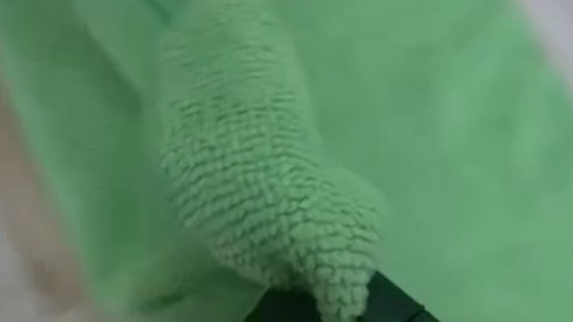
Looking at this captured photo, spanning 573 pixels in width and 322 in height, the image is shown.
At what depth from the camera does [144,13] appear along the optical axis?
0.614ft

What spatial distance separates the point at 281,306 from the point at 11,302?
132 mm

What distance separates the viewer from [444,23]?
0.249 metres

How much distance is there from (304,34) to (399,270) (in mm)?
108

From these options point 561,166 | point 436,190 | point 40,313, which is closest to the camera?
point 40,313

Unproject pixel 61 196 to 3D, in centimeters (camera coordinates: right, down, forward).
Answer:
(-8.0, 1.3, 18.0)

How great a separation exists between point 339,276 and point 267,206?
19mm

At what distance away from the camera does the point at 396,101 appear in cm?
23.0

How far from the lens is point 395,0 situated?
0.803ft

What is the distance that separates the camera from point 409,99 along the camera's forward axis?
233 mm

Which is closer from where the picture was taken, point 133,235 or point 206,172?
point 206,172

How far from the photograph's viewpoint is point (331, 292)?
0.085 m

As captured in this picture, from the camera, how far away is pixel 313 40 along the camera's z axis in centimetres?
22.7

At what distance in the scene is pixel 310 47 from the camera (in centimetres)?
22.6

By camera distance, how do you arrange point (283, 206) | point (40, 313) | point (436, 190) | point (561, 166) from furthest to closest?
point (561, 166) → point (436, 190) → point (40, 313) → point (283, 206)

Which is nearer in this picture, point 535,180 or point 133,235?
point 133,235

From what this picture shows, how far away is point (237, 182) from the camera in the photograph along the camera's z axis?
101mm

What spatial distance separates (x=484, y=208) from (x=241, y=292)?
115mm

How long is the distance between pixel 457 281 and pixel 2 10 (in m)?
0.207

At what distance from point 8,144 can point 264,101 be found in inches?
4.49

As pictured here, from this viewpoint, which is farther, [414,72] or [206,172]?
[414,72]

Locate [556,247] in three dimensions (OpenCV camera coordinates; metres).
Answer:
(0.120, 0.039, 0.233)

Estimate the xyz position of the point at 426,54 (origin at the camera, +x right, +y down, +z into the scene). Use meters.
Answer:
(0.064, -0.049, 0.242)
